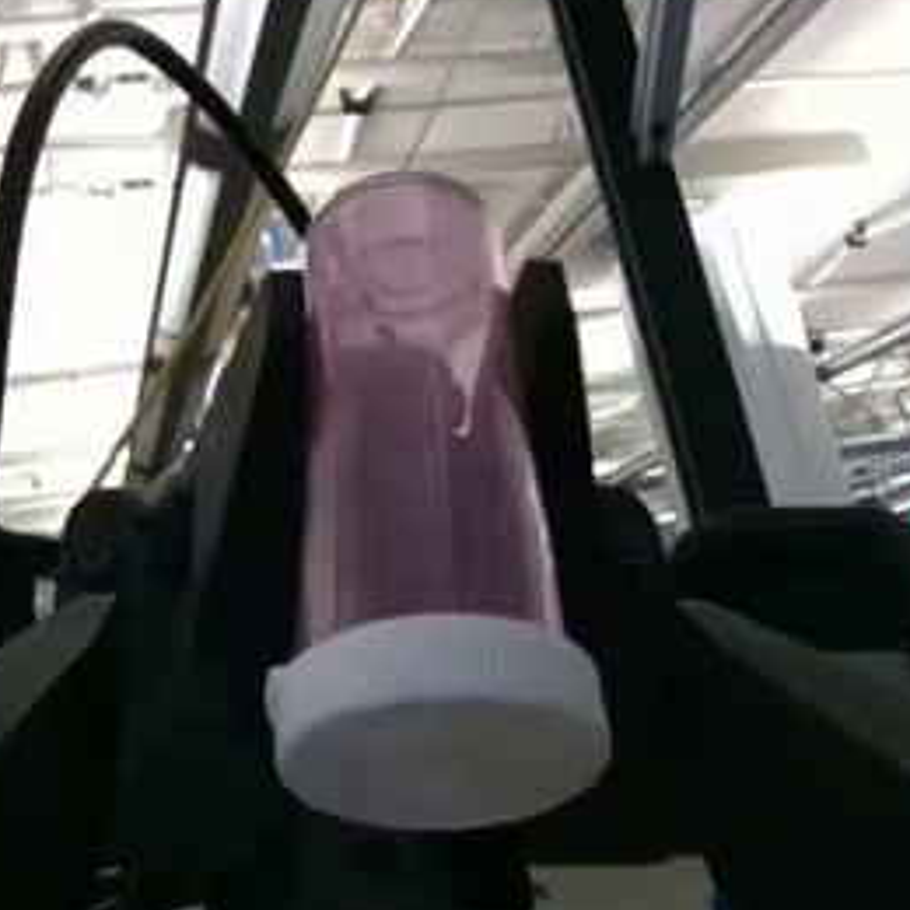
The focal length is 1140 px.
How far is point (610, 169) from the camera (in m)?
0.666
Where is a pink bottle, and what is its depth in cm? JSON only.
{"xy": [435, 698], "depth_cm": 7.8}
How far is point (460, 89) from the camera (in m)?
3.232
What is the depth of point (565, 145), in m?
3.569
